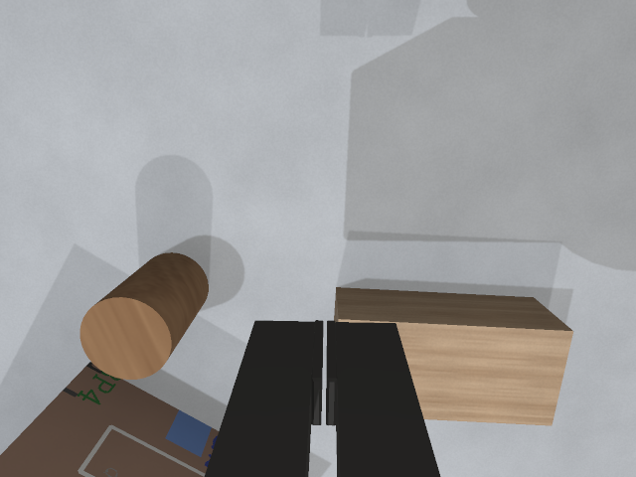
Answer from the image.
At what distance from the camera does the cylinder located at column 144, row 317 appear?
12.6 cm.

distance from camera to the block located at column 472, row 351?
14.4 cm.

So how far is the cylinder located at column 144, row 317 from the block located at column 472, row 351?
10.5 cm.

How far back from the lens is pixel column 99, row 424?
15.7 cm.

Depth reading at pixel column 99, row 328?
12.7 cm.

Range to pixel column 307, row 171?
15.7 cm.

